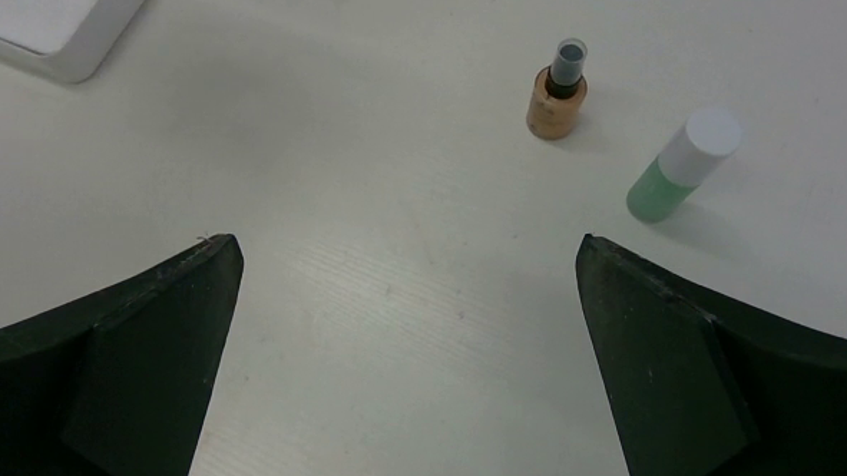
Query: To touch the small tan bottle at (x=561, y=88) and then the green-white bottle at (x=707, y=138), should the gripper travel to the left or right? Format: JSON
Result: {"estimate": "right"}
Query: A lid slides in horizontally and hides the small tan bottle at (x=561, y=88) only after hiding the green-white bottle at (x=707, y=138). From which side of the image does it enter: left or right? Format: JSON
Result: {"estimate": "right"}
